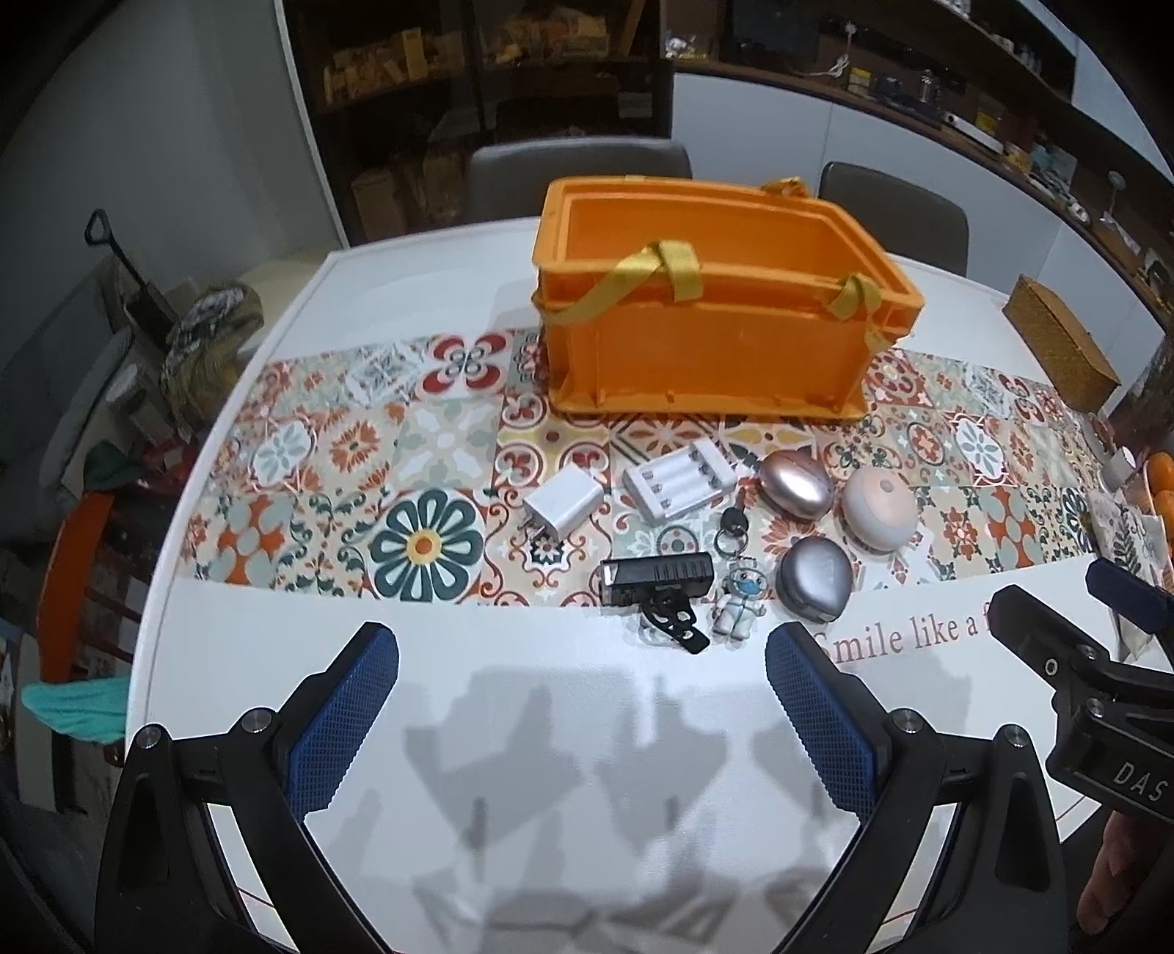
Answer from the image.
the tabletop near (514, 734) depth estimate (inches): 9.9
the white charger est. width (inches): 2.0
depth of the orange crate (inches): 12.6
